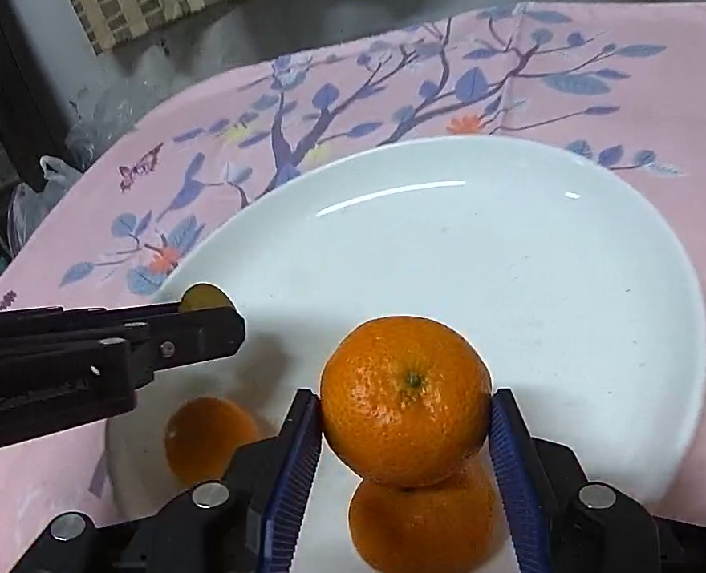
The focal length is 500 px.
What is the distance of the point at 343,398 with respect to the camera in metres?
0.12

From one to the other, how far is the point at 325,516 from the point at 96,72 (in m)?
1.46

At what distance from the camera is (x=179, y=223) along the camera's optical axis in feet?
1.21

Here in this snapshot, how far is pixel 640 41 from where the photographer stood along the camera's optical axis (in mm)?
326

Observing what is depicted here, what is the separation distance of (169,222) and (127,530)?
33.3 centimetres

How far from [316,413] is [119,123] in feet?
3.77

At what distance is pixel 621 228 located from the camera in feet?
0.60

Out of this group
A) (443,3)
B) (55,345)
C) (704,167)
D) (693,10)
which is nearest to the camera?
(55,345)

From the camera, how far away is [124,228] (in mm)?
400

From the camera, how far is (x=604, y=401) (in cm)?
15.4

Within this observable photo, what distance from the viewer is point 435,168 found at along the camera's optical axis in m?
0.27

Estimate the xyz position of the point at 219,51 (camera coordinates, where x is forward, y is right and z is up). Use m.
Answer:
(1.043, -0.326, 0.546)

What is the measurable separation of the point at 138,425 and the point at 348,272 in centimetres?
13.0

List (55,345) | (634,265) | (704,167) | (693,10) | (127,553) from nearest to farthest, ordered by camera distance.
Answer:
(127,553)
(55,345)
(634,265)
(704,167)
(693,10)

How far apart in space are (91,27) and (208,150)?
0.93 m

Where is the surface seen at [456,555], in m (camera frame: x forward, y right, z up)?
(0.119, 0.026, -0.074)

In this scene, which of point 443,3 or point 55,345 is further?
point 443,3

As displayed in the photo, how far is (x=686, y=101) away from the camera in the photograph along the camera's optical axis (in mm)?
258

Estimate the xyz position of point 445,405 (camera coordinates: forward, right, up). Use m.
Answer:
(0.108, 0.021, -0.027)

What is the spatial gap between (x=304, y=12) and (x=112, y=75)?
0.65 meters

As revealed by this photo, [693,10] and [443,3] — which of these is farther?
[443,3]

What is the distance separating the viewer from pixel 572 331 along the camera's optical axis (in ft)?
0.59
